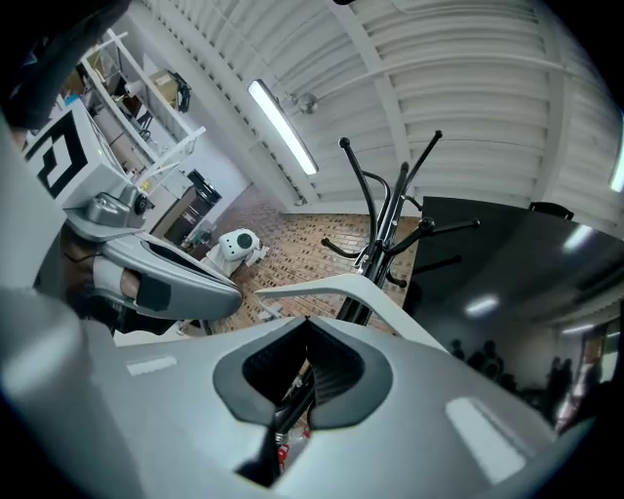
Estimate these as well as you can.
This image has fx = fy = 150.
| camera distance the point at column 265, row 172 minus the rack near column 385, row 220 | 1.86 metres. |
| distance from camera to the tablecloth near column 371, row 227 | Not in this picture. |
